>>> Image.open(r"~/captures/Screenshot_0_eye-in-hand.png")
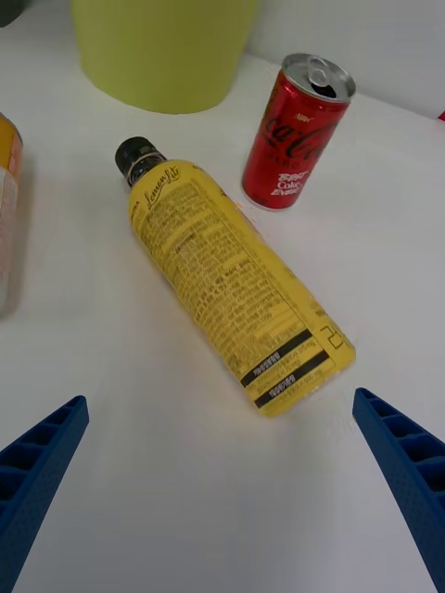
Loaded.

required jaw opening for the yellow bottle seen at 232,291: 6.2 cm
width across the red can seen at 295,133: 5.0 cm
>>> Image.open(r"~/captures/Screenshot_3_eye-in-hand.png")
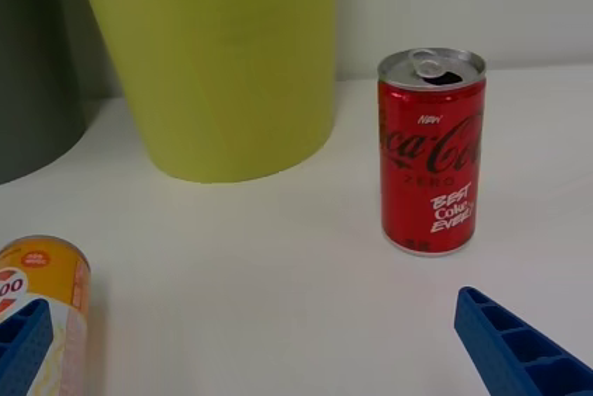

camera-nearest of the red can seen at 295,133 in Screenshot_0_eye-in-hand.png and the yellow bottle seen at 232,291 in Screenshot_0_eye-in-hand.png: the yellow bottle
